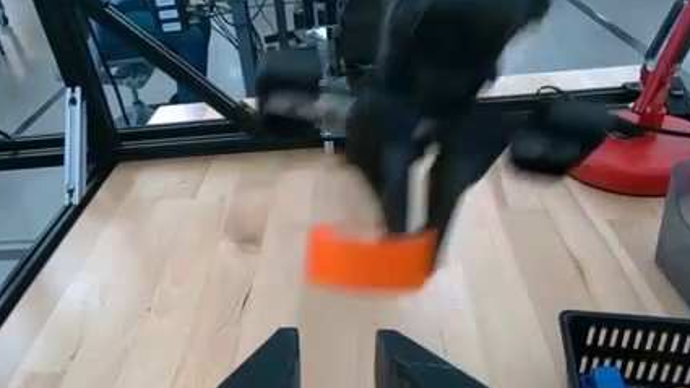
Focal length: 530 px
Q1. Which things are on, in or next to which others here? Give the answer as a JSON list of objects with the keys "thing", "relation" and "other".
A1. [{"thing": "blue object", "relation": "in", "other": "black basket"}, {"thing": "black basket", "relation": "on", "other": "wooden table"}, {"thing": "orange object", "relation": "in", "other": "black robot gripper"}]

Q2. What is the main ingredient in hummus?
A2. Chickpeas

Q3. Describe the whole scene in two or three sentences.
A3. A dark robot arm, blurred by motion, holds an orange object over a light wooden tabletop edged by a black metal frame. A black slotted basket with something blue in it sits at the lower right, and a red stand with a round base is at the upper right. Behind the table are cables, equipment and a grey floor.

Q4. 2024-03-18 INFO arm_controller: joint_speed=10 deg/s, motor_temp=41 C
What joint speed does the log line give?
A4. The log line gives a joint speed of 10 deg/s.

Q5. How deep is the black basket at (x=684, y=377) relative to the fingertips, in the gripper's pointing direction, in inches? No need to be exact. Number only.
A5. 8

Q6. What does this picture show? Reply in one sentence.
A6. A blurry black robot gripper holds an orange object above a light wooden table, with a black basket at the lower right.

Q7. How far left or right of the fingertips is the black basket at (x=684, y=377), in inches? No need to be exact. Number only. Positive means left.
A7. -9

